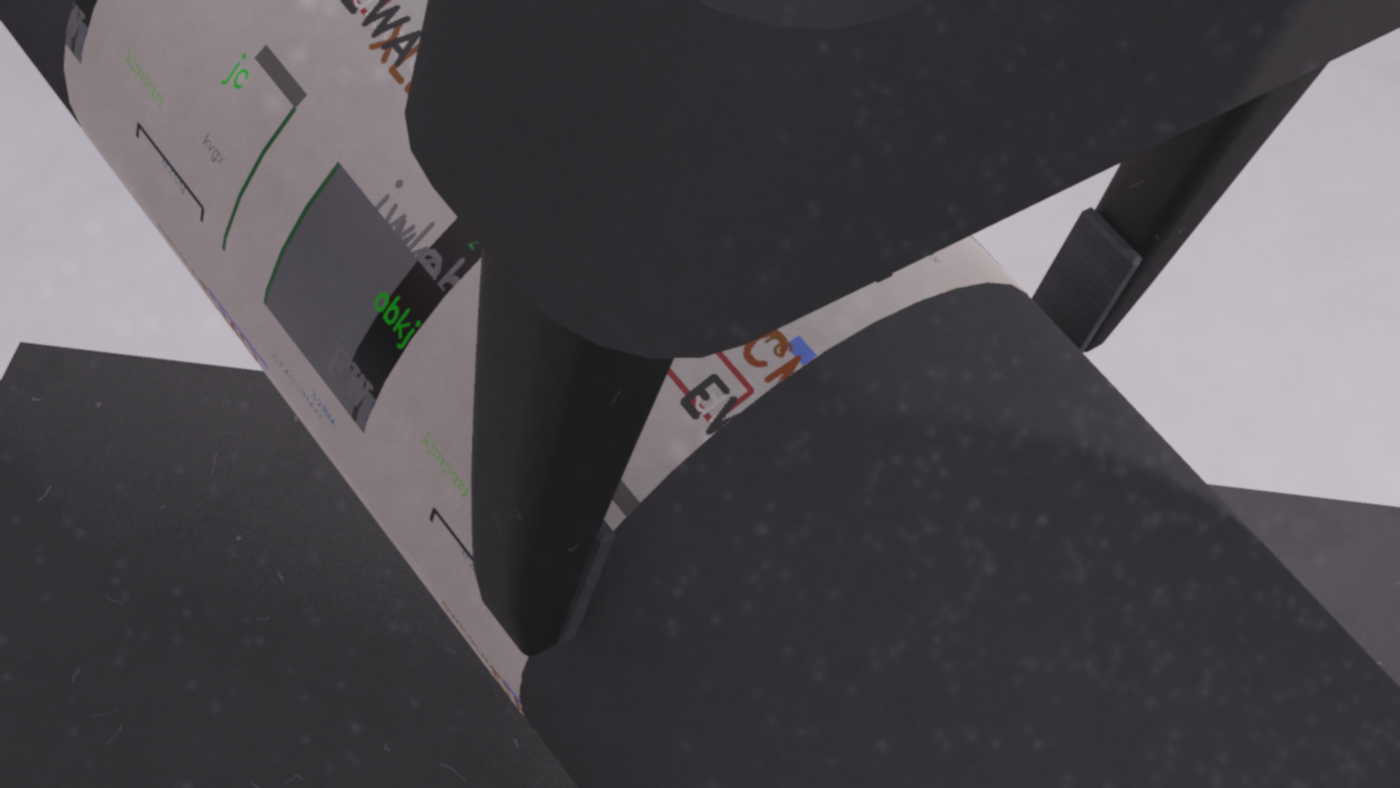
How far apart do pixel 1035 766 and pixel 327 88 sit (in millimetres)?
124

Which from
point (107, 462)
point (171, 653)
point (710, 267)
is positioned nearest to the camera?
point (710, 267)

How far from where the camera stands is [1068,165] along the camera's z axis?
7.80 inches

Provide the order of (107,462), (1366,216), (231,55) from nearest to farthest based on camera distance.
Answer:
(231,55) → (107,462) → (1366,216)

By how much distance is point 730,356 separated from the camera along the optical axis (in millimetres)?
255

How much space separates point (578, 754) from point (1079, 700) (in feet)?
0.219

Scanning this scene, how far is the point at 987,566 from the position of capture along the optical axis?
9.55 inches

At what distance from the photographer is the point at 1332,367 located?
5.604 feet

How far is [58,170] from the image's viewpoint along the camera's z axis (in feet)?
6.181

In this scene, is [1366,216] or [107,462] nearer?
[107,462]

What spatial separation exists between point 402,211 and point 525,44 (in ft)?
0.363

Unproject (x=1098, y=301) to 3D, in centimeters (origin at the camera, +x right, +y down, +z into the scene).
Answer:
(5.4, -1.3, 29.5)

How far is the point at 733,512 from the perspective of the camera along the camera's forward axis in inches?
9.81

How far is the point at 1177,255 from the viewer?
5.880 ft

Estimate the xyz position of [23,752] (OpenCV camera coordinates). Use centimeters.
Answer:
(-18.1, 9.6, 57.9)

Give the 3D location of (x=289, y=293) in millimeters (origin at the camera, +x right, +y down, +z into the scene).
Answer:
(-54, -13, 284)

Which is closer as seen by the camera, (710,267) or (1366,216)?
(710,267)

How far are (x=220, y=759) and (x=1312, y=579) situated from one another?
30.5 centimetres

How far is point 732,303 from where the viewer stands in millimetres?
174

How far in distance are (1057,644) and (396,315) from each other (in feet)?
0.302

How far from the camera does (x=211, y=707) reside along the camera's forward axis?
58.7 cm

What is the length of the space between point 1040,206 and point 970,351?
5.253ft

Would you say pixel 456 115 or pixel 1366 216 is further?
pixel 1366 216
